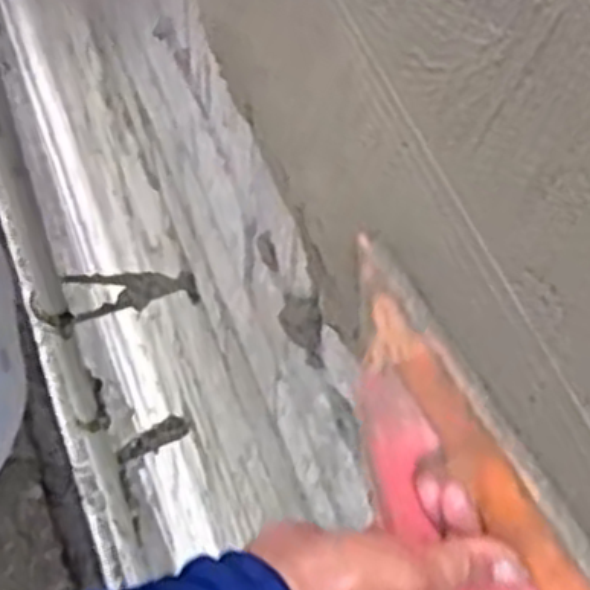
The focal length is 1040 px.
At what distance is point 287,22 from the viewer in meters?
0.72

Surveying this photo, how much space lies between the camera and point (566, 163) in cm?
40.6

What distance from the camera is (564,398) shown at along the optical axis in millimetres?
476

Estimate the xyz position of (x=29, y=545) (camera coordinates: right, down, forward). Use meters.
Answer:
(-0.174, 0.163, 0.683)

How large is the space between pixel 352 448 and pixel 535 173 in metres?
0.73

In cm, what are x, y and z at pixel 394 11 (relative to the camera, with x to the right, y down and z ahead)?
(4.9, -14.2, 51.3)

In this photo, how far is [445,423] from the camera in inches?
23.92

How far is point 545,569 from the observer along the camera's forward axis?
52.7 centimetres

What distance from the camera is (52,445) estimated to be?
2.436ft

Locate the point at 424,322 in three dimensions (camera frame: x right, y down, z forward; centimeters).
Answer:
(7.0, 1.4, 57.9)

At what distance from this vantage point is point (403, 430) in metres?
0.62

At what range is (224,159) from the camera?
132.9cm

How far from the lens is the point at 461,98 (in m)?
0.47
